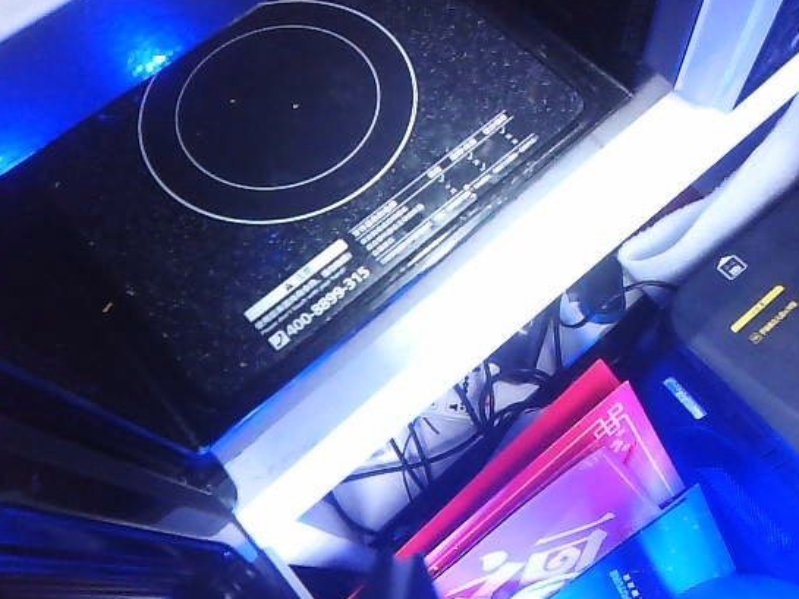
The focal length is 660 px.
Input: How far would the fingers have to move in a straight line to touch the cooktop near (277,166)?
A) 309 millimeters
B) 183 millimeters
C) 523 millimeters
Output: A)
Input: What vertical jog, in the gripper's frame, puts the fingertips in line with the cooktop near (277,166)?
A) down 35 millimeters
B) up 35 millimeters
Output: A)
